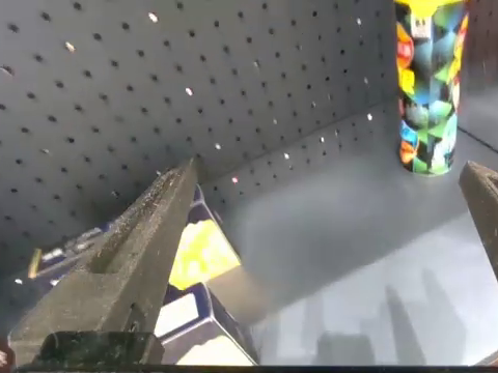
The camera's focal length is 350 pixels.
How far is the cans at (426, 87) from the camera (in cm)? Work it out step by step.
Real size ≈ 5.9 cm
Opposite edges: (399, 87), (460, 87)
Size in pixels = 460 - 399 = 61 px
Distance = focal length × real size / size in pixels = 350 × 5.9 / 61 = 33.9 cm
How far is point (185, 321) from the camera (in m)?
0.217
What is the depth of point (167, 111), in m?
0.344
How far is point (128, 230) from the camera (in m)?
0.088
